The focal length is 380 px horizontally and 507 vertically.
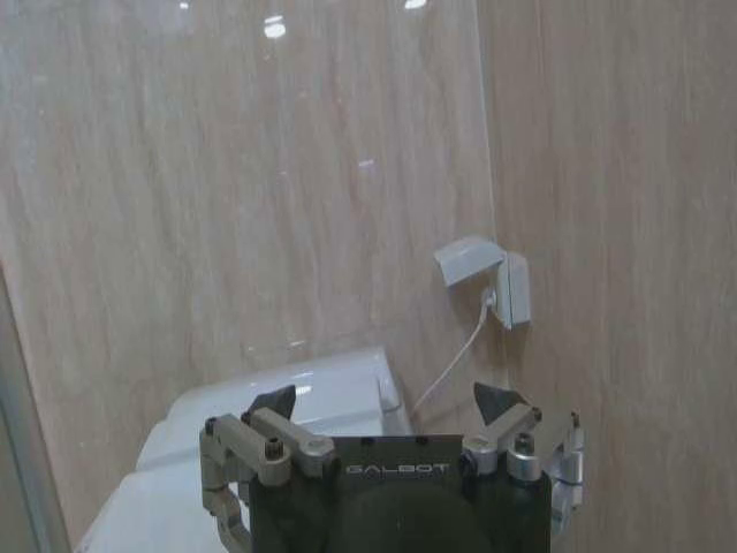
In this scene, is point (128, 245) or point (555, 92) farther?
point (128, 245)

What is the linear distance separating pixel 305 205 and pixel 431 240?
263 millimetres

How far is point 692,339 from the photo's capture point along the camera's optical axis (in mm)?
353

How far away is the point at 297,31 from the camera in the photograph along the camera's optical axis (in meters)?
0.75

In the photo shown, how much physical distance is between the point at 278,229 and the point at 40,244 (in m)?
0.47

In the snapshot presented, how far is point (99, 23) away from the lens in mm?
712

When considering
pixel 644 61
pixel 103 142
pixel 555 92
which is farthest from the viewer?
pixel 103 142

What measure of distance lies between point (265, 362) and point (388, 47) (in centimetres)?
55.1

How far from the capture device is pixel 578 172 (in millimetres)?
492

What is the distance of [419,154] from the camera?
0.77 meters

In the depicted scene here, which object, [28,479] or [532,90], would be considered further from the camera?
[28,479]

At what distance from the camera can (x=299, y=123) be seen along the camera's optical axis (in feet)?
2.50

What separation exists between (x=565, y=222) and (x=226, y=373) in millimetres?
666

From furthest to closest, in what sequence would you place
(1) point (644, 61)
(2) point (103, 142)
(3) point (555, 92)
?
(2) point (103, 142) > (3) point (555, 92) > (1) point (644, 61)

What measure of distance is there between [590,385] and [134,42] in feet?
2.97

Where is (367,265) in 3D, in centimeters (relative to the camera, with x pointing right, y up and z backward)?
(-0.9, 2.5, -77.7)

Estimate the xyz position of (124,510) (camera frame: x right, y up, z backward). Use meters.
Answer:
(-0.314, -0.219, -0.468)

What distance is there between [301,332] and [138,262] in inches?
13.54

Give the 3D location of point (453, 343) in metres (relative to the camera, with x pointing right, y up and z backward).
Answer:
(0.171, -0.099, -0.788)

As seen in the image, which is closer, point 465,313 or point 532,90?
point 532,90

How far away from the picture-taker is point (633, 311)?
420 millimetres

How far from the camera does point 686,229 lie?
348mm

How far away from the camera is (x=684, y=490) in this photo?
0.38 metres
